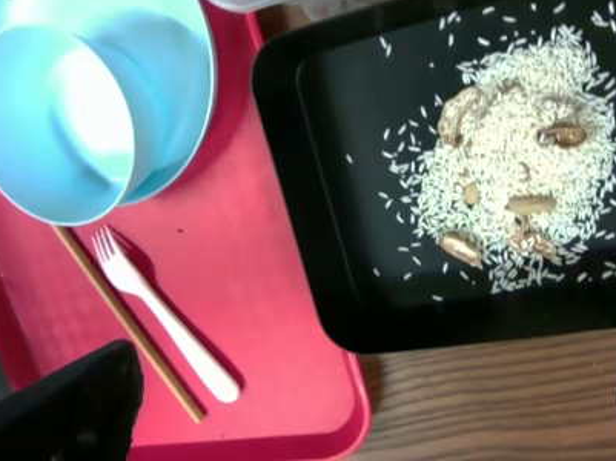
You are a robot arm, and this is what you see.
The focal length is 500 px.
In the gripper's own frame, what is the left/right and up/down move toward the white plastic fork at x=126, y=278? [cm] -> The alignment correction needed for the white plastic fork at x=126, y=278 in the gripper's own frame is 18.2 cm to the left and 13.8 cm down.
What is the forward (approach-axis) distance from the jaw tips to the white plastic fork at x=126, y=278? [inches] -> 8.7 in.
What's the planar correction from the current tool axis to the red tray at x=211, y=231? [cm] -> The in-plane displacement from the gripper axis to the red tray at x=211, y=231 amounts to 11.6 cm to the left and 10.0 cm down.
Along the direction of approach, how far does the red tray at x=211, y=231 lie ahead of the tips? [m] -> Looks like 0.222 m.
